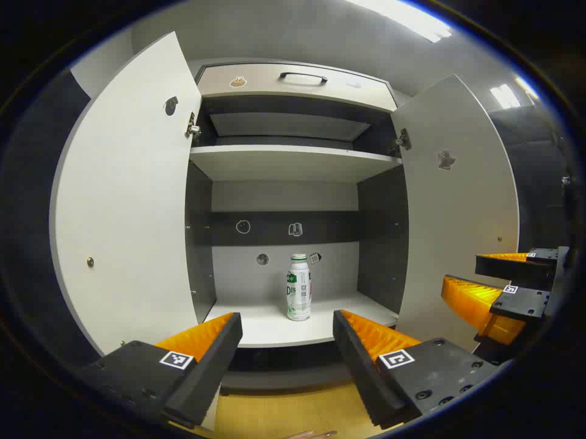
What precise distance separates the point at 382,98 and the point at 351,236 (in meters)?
0.489

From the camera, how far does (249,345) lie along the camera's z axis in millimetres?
318

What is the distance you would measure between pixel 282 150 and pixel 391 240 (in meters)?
0.357

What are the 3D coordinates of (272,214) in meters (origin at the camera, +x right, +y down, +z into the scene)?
(-0.062, -0.016, 0.585)

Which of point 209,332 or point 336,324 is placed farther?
point 336,324

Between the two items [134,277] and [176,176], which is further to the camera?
[176,176]

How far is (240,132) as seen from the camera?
552 millimetres

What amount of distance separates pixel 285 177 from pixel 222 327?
0.500 meters

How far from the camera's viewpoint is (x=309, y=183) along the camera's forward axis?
61.1 cm

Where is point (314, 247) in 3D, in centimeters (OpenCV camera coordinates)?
(6.6, 10.0, 59.9)

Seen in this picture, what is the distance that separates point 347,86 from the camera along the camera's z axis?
365 mm

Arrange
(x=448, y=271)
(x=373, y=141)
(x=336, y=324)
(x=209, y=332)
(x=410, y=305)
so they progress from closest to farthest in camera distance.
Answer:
(x=209, y=332) < (x=336, y=324) < (x=448, y=271) < (x=410, y=305) < (x=373, y=141)

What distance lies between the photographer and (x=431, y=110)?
0.814ft

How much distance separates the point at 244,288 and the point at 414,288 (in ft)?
1.568

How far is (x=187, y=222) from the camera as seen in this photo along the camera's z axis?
35.2 cm

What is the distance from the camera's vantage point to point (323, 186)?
617mm

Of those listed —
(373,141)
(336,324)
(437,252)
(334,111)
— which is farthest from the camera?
(373,141)

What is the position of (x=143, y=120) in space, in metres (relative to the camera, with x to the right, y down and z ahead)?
(-0.175, -0.135, 0.150)

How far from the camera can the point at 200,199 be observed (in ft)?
1.470

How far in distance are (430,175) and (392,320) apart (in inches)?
15.19

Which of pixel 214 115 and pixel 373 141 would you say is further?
pixel 373 141

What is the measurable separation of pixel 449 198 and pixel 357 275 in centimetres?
45.0

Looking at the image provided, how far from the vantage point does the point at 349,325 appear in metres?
0.120
